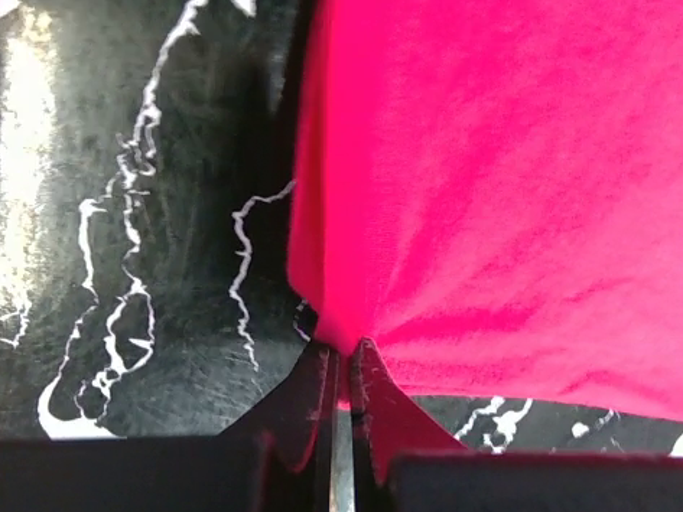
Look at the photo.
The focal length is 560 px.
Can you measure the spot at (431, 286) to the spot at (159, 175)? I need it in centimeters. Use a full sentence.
The actual distance between the spot at (431, 286) and the spot at (159, 175) is close to 7.4 cm.
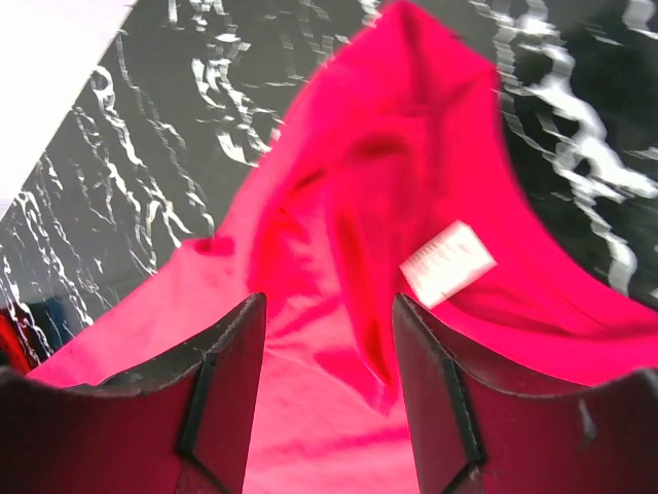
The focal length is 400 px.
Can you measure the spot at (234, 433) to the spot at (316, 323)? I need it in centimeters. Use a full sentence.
The actual distance between the spot at (234, 433) and the spot at (316, 323) is close to 14.7 cm.
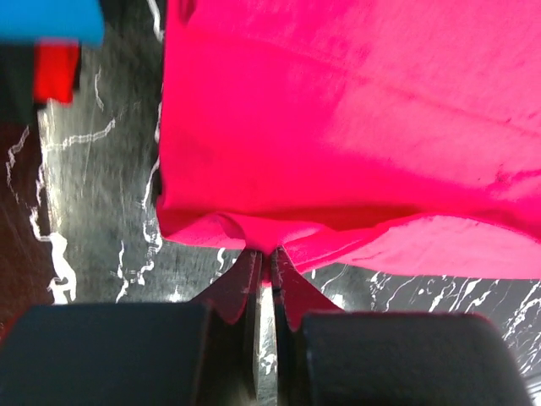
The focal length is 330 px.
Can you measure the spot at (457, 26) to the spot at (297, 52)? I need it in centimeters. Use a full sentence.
The actual distance between the spot at (457, 26) and the spot at (297, 52) is close to 10.5 cm.
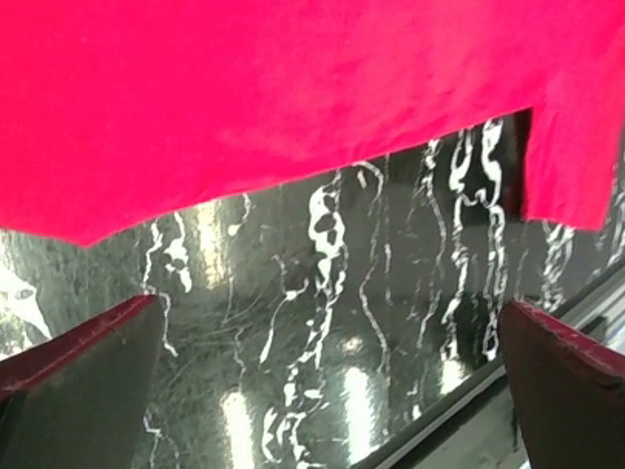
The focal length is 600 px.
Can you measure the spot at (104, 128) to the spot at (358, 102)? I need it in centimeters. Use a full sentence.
The actual distance between the spot at (104, 128) and the spot at (358, 102) is close to 14.2 cm.
